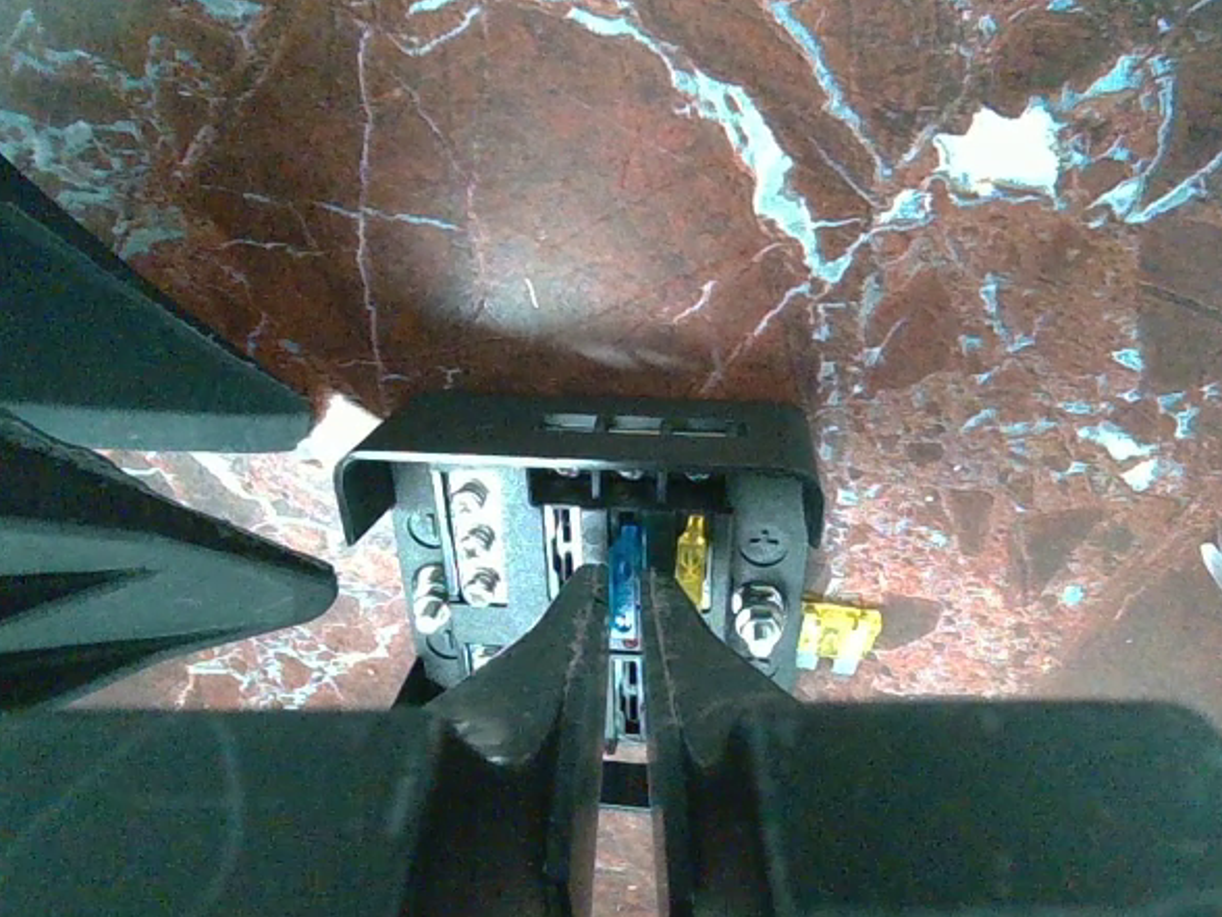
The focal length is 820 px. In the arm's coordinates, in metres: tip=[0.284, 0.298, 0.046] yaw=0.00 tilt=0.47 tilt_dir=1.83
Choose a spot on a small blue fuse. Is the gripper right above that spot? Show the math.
Small blue fuse: pixel (626, 549)
Going straight down, the gripper lands at: (607, 557)
Gap right in the image ≈ 0.004 m
Gap up in the image ≈ 0.003 m
Image right, in the arm's axes = (cos(yaw), sin(yaw)) = (cos(0.00), sin(0.00)) = (1.000, 0.000)
Image up, in the arm's axes = (-sin(yaw), cos(yaw)) = (0.000, 1.000)
Move = gap right × image right + gap up × image up = 0.004 × (1.000, 0.000) + 0.003 × (0.000, 1.000) = (0.004, 0.003) m
New position = tip + move = (0.284, 0.298) + (0.004, 0.003) = (0.288, 0.301) m
Distance to move = √(0.004² + 0.003²) = 0.005 m
Lined up (within 0.02 m)? 0.005 < 0.02, so yes
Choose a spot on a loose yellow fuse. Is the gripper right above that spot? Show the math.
Loose yellow fuse: pixel (838, 635)
Going straight down, the gripper lands at: (607, 557)
Gap right in the image ≈ 0.049 m
Gap up in the image ≈ -0.031 m
Image right, in the arm's axes = (cos(yaw), sin(yaw)) = (cos(0.00), sin(0.00)) = (1.000, 0.000)
Image up, in the arm's axes = (-sin(yaw), cos(yaw)) = (0.000, 1.000)
Move = gap right × image right + gap up × image up = 0.049 × (1.000, 0.000) + (-0.031) × (0.000, 1.000) = (0.049, -0.031) m
New position = tip + move = (0.284, 0.298) + (0.049, -0.031) = (0.333, 0.267) m
Distance to move = √(0.049² + (-0.031)²) = 0.058 m
Lined up (within 0.02 m)? 0.058 ≥ 0.02, so no
